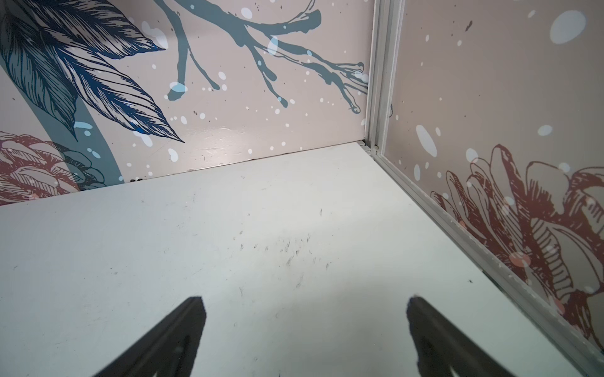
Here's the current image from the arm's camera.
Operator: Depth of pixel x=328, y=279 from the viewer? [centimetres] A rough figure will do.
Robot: 24
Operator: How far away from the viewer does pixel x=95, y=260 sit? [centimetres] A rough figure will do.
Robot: 28
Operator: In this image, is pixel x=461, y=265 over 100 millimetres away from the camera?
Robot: yes
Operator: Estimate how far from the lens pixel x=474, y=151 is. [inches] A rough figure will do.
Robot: 12
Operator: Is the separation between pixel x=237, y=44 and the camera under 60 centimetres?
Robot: yes
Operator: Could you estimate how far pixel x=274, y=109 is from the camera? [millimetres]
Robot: 491
